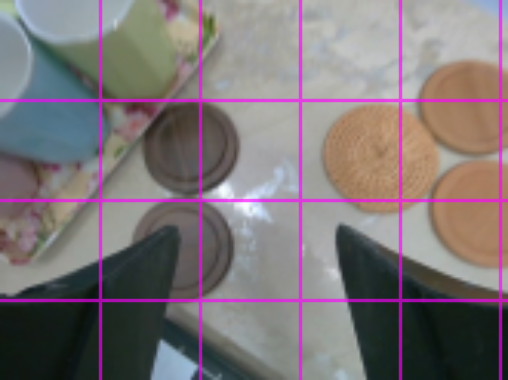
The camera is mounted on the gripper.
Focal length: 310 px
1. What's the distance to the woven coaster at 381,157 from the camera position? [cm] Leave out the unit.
27.3
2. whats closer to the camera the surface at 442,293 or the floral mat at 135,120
surface at 442,293
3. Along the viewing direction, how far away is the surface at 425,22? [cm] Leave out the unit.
30.1
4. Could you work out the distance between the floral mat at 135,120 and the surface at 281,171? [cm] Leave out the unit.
14.9
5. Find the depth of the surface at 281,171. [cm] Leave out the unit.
28.3
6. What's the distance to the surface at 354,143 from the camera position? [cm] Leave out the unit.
27.8
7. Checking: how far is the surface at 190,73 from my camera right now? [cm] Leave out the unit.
29.2
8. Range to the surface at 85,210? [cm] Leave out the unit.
29.0
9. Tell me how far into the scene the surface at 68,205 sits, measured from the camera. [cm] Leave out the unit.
28.9
